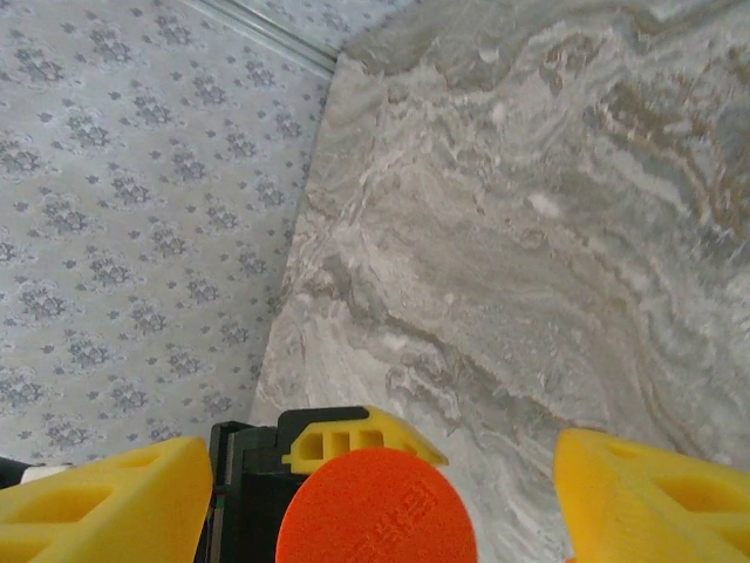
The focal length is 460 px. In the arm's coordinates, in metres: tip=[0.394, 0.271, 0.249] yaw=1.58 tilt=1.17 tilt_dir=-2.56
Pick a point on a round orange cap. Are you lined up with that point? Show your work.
Round orange cap: pixel (376, 516)
Spot straight below the gripper: right of the picture
Offset right in the picture ≈ -0.024 m
Offset up in the picture ≈ -0.012 m
Picture right, in the arm's axes = (cos(yaw), sin(yaw)) = (cos(1.58), sin(1.58)) = (-0.009, 1.000)
Picture up, in the arm's axes = (-sin(yaw), cos(yaw)) = (-1.000, -0.009)
Move = offset right × picture right + offset up × picture up = -0.024 × (-0.009, 1.000) + (-0.012) × (-1.000, -0.009) = (0.012, -0.024) m
Goal = tip + move = (0.394, 0.271) + (0.012, -0.024) = (0.406, 0.247) m
Distance to move = √(0.012² + (-0.024)²) = 0.027 m
Lined up (within 0.02 m)? 0.027 ≥ 0.02, so no
